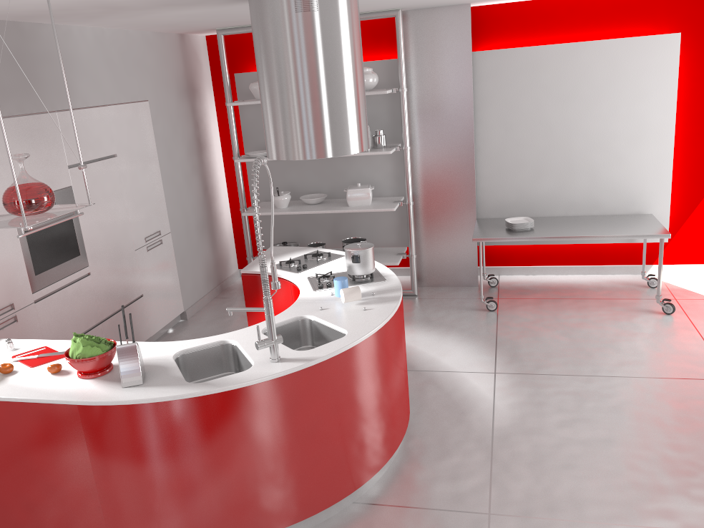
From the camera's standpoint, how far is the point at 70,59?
448cm

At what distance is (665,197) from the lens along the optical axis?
5.67 meters

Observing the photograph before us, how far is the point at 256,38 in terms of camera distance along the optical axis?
3.66 m

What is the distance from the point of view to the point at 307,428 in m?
2.93

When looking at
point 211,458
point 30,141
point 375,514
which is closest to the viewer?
point 211,458

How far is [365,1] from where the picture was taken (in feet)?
15.1

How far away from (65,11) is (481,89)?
11.5 feet

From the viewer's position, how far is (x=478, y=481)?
3.35 metres

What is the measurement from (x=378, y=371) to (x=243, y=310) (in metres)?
0.80

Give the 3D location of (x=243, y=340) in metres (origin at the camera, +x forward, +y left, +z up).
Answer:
(3.18, 0.54, -0.38)

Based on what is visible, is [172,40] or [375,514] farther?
[172,40]

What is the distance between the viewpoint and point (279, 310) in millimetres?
4301

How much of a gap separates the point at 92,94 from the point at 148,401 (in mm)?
2958

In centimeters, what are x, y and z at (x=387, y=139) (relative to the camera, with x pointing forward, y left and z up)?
(608, -34, 119)

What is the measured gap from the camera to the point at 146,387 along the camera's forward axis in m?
2.76

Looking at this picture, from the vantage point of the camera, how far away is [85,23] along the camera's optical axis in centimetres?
448

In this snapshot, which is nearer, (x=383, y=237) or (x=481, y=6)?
(x=481, y=6)

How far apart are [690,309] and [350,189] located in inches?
121

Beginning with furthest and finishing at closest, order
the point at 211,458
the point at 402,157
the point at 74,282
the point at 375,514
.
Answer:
the point at 402,157 → the point at 74,282 → the point at 375,514 → the point at 211,458

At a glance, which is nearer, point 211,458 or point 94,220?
point 211,458

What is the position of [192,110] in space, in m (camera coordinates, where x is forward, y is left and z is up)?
(6.21, 1.56, 1.50)

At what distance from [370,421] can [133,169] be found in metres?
3.16

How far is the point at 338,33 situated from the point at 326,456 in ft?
7.43
